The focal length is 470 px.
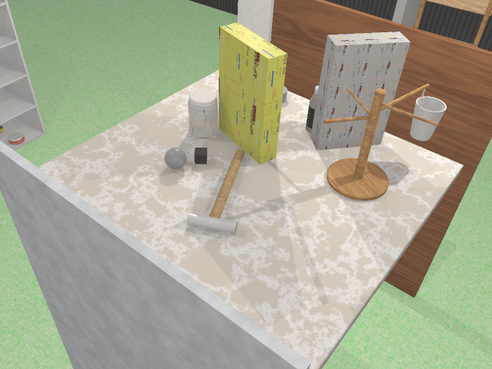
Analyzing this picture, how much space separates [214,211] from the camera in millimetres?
1054

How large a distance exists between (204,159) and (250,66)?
266 millimetres

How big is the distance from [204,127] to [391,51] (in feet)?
1.68

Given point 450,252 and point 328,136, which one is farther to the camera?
point 450,252

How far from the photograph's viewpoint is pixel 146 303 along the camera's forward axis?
2.954 ft

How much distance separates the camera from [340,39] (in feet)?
3.64

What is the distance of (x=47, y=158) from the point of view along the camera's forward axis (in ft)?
8.58

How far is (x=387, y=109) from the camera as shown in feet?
4.06

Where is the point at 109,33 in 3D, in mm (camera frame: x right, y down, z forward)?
(-1121, -1241, 3854)

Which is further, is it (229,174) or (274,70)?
(229,174)

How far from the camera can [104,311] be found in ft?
3.63

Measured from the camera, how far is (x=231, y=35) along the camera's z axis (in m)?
1.12

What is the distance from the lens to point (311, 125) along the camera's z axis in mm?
1329

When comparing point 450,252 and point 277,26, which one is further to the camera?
point 450,252

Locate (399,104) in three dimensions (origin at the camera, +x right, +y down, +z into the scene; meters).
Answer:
(0.523, -0.271, 1.600)

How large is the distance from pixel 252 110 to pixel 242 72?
9.4 centimetres

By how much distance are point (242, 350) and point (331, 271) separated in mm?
309
